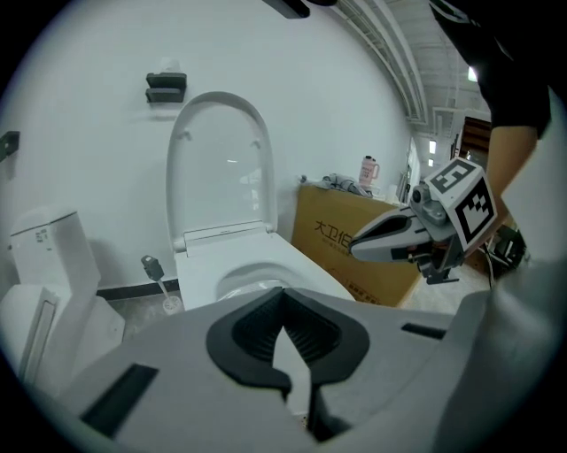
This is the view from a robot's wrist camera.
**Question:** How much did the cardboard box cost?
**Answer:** Can't tell from the photo.

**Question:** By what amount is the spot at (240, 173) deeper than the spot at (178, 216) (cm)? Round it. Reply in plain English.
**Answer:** Around 10 centimeters, I think.

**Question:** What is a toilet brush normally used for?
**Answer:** It is used for scrubbing the inside of a toilet bowl.

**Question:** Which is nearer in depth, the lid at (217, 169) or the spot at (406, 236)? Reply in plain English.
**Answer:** Closer: the spot at (406, 236)

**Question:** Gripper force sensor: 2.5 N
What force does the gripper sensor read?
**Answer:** The gripper force sensor reads 2.5 N.

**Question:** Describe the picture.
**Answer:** A gripper's wide-angle camera faces a white toilet with its lid up, with a toilet brush and a trash bin to the left, and a large cardboard box and another gripper with black-and-white markers to the right.

